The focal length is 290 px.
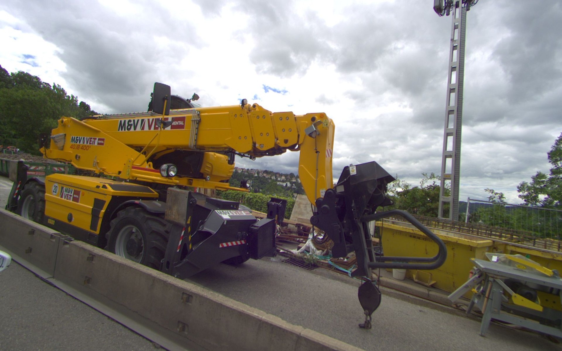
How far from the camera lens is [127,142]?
17.8 feet

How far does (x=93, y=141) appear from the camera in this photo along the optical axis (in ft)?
19.0

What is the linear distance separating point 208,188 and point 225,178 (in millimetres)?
521

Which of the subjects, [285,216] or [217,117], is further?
[285,216]

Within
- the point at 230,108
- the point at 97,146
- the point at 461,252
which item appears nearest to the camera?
the point at 230,108

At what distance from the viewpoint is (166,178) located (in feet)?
12.7

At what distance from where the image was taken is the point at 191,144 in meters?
4.65

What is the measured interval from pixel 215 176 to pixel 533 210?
30.3ft

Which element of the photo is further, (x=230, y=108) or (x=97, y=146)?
(x=97, y=146)

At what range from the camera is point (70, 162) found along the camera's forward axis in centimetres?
607

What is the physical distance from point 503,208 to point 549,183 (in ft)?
4.56

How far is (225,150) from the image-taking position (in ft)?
14.7

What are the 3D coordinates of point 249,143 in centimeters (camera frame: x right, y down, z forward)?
(-47, -55, 414)

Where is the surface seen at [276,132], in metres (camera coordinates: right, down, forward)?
(-0.09, -0.68, 4.04)

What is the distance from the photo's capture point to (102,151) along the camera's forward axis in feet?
18.4

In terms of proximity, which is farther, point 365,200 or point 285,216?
point 285,216

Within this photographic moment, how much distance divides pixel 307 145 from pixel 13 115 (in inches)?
1723

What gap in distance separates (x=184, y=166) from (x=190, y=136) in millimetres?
885

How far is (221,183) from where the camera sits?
5.73 metres

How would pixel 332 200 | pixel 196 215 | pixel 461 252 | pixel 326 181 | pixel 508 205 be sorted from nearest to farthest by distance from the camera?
1. pixel 332 200
2. pixel 326 181
3. pixel 196 215
4. pixel 461 252
5. pixel 508 205

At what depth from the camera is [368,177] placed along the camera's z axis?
10.7ft

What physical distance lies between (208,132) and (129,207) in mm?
1553

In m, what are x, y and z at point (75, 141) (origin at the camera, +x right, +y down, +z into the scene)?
(-4.33, -0.85, 6.05)
